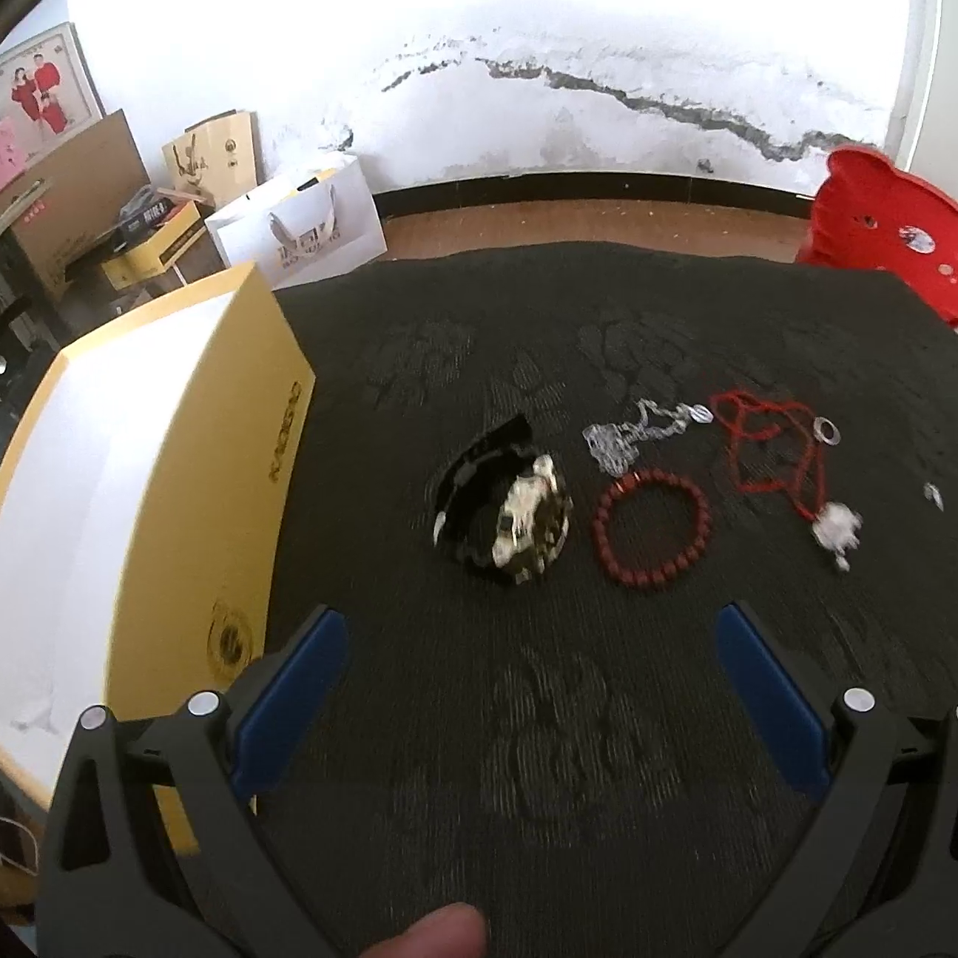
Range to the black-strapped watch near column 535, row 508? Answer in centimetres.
About 19.4 centimetres from the camera.

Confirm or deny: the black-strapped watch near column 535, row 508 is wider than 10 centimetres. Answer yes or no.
No.

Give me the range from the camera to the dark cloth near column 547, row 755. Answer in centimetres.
Around 17.6 centimetres.

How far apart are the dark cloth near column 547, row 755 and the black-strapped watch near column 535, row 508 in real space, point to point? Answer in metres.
I'd say 0.113 metres.

